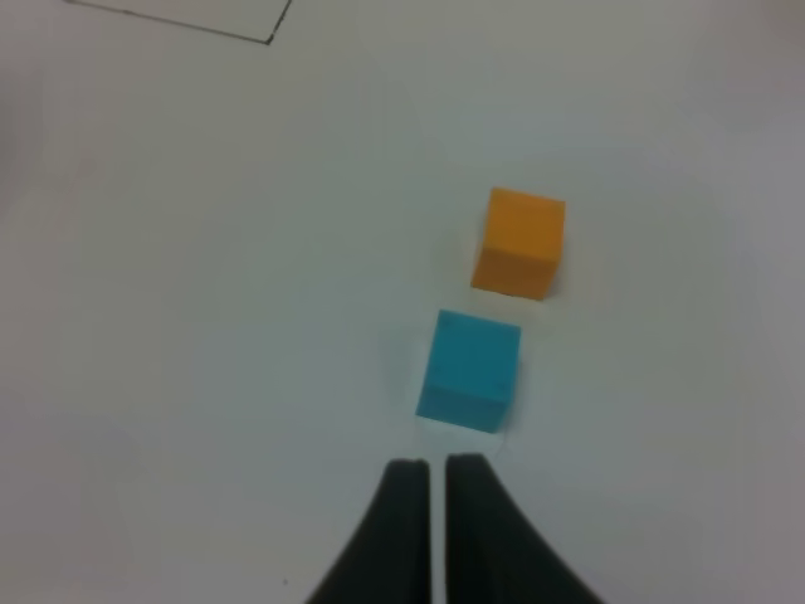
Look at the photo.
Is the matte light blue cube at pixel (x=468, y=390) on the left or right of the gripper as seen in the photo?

Right.

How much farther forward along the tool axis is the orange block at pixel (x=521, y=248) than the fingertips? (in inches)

10.5 inches.

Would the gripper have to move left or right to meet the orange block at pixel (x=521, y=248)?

Right.

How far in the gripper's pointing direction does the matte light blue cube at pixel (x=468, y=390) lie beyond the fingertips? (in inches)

8.0 inches.

